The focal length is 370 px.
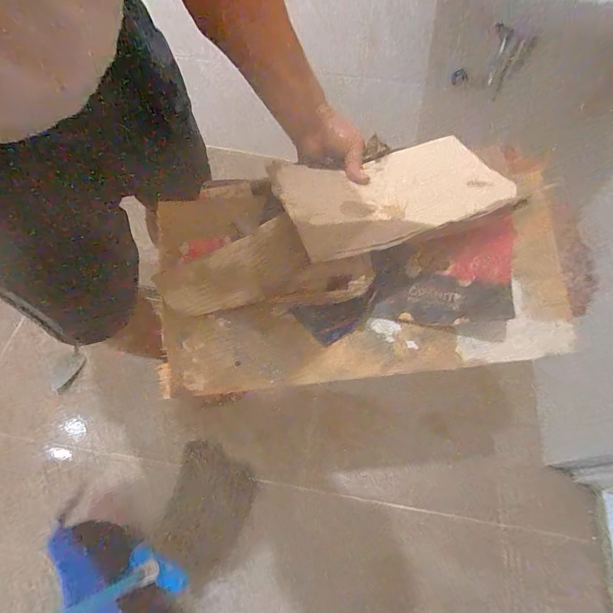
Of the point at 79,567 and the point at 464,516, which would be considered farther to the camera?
the point at 464,516

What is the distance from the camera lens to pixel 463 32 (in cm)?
99.4

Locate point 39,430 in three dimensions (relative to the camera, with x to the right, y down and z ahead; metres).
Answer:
(-0.788, 0.366, 1.083)

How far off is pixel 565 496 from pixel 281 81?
1150mm

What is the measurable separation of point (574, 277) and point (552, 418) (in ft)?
2.042

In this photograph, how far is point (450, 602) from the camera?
845mm

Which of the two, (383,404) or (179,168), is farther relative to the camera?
(383,404)

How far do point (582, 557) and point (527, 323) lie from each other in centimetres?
77.6

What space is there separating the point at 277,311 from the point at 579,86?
938 mm

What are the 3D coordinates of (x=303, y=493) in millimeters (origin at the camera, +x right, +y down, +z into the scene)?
(-6, 476, 934)

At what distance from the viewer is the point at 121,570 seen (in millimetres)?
667

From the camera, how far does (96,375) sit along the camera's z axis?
1.095 meters

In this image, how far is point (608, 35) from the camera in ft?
2.716

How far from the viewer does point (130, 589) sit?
652mm

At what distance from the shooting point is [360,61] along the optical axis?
3.564 ft

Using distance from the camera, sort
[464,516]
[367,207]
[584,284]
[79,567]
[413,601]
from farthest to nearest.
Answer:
1. [464,516]
2. [413,601]
3. [79,567]
4. [584,284]
5. [367,207]

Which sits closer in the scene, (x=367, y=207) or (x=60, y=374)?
(x=367, y=207)

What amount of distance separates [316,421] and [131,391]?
0.530 meters

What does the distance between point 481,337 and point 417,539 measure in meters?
0.679

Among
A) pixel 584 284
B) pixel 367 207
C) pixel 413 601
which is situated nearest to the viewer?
pixel 367 207

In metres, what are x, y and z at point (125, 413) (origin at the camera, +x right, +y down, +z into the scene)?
(-0.498, 0.294, 1.008)

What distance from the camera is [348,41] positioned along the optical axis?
42.55 inches

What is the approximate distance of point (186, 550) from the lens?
848 mm
